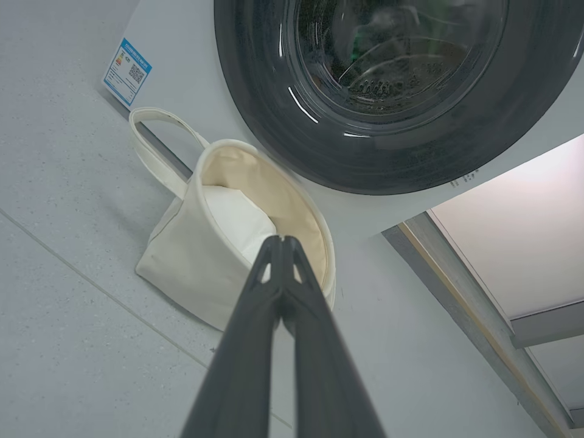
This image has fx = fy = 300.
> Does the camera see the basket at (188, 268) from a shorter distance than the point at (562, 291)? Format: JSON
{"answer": true}
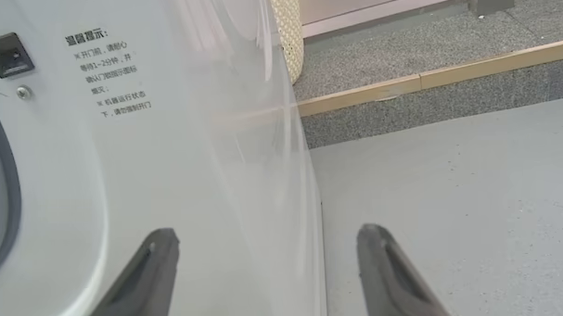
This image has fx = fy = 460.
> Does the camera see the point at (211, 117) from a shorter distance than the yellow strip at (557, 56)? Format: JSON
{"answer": true}
